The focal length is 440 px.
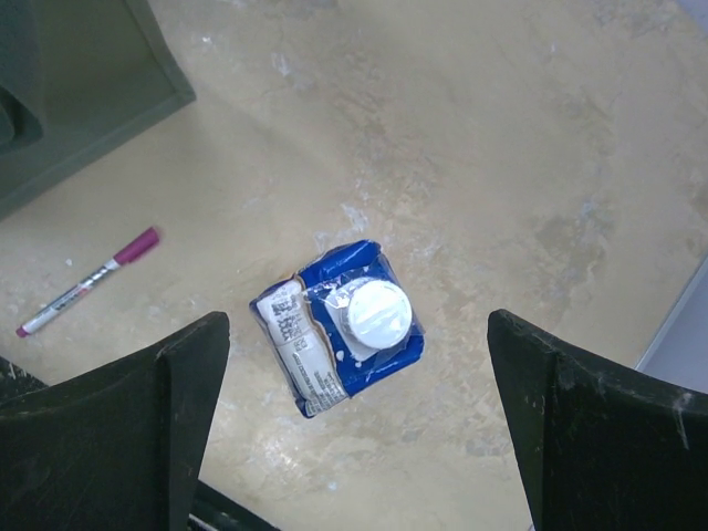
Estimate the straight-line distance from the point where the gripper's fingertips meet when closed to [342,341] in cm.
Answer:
3.8

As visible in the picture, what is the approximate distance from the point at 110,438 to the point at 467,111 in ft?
1.439

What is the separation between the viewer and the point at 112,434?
0.261ft

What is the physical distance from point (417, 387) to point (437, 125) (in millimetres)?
264

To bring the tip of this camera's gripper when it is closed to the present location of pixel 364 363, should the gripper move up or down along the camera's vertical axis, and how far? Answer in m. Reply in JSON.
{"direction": "down", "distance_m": 0.024}

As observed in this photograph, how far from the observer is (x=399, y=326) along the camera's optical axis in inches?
7.20

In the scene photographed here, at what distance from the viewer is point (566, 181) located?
1.515ft

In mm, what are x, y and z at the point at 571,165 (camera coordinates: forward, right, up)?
(462, 225, 114)

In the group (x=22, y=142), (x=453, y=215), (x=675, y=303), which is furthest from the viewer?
(x=675, y=303)

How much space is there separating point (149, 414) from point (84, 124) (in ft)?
1.138

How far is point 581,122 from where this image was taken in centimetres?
46.3

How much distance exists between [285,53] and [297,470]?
399mm

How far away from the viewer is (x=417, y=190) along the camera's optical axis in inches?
17.05

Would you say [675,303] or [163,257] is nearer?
[163,257]

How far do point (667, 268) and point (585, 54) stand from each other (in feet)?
0.833

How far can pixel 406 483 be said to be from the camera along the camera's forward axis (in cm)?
43.7

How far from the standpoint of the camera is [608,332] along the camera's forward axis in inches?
18.68

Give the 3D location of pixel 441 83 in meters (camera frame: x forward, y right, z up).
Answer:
(0.436, 0.081, 0.189)

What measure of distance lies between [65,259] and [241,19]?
0.270 metres

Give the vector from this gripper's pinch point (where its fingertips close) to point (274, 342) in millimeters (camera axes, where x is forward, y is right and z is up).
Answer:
(40, -37, -15)

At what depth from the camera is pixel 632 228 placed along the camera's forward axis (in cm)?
47.7

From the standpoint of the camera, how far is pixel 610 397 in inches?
3.01

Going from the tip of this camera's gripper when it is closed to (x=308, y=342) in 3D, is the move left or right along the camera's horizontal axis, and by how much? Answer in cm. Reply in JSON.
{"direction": "left", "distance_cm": 2.2}

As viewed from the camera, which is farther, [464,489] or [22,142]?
[464,489]

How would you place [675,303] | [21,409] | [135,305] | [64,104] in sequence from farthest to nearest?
[675,303]
[135,305]
[64,104]
[21,409]

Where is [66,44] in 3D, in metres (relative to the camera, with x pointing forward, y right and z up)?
(0.263, -0.180, 0.139)
